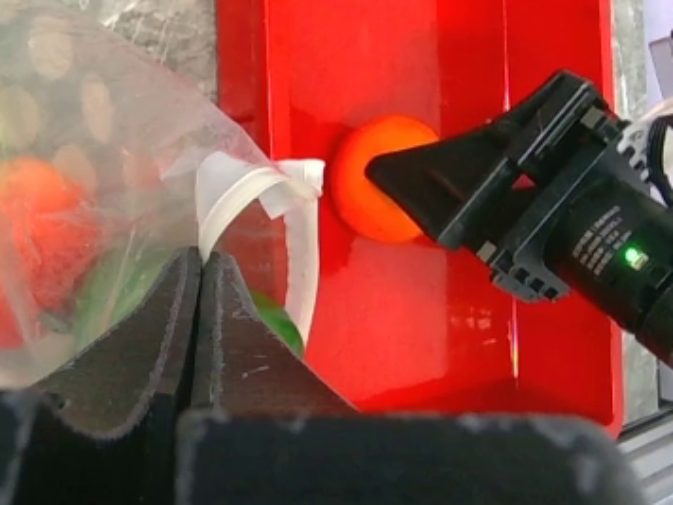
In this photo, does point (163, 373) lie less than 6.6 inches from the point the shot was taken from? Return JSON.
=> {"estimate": true}
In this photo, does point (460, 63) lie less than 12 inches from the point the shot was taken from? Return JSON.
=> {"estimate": false}
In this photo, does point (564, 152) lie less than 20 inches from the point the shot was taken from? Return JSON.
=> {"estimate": true}
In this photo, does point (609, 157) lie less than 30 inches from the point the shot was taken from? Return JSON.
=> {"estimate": true}
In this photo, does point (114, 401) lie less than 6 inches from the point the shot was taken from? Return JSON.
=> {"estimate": true}
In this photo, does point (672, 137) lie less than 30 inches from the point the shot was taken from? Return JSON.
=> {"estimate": true}
